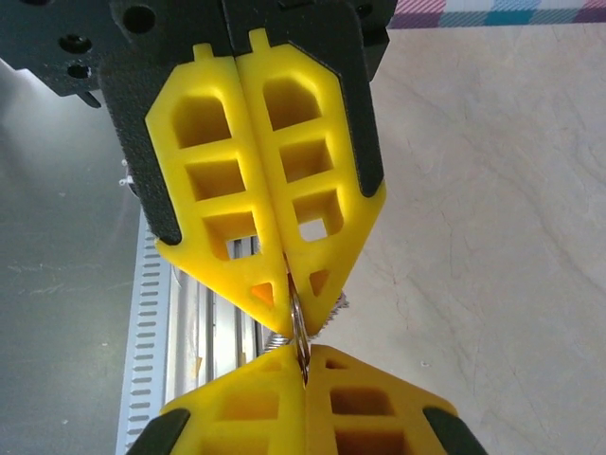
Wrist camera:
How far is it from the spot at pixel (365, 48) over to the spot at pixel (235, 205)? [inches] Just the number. 2.9
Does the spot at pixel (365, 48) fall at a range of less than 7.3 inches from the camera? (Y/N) Y
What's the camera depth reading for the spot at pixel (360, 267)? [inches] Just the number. 16.6
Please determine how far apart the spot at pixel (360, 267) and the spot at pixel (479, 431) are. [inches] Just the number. 7.7
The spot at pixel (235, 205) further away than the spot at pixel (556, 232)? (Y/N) N
